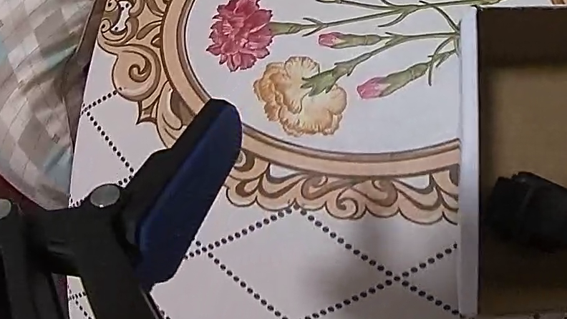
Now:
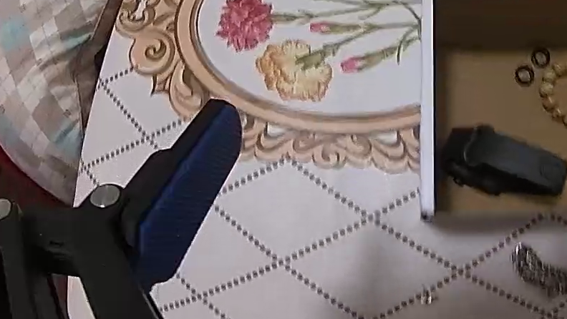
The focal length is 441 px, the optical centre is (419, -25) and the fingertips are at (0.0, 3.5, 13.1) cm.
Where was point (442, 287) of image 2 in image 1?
out of view
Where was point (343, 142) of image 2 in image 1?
[363, 187]
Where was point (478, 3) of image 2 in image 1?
[537, 16]
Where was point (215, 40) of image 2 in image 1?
[205, 57]
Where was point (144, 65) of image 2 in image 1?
[128, 88]
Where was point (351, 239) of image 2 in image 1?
[374, 301]
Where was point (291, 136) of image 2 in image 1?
[299, 180]
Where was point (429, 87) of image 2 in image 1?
[473, 121]
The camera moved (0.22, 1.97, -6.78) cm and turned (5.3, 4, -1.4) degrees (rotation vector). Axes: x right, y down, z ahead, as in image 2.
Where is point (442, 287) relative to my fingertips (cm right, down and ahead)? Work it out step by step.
Match in image 1: out of view, so can't triangulate
Depth by eye ~ 20.6 cm
Right of the camera ~ 1.3 cm
Down from the camera ~ 17.9 cm
From the fingertips = (right, down, depth) - fingertips = (1.3, 17.9, 20.6) - (0.0, 3.5, 13.1) = (1.3, 14.4, 7.5) cm
Would the fingertips close on that exact spot? no
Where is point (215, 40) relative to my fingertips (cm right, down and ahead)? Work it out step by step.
Match in image 1: (205, 57)
Lens distortion: significant, but it mostly cancels in the depth
Corrected for the turn = (205, 57) rotated by (-5.3, -4, 1.4) degrees = (158, 98)
Disparity in y = 98 - 40 = 58 px
Pixels from centre = 98 - (-25) = 123 px
Depth = (focal length * move down - pixels from centre * move ahead) / disparity = (441 * 1.97 - 123 * (-6.78)) / 58 = (868.77 - (-833.94)) / 58 = 1702.71 / 58 = 29.4 cm
Right of the camera ~ -14.9 cm
Down from the camera ~ 4.7 cm
From the fingertips = (right, down, depth) - fingertips = (-14.9, 4.7, 29.4) - (0.0, 3.5, 13.1) = (-14.9, 1.2, 16.3) cm
Would the fingertips close on that exact spot? no
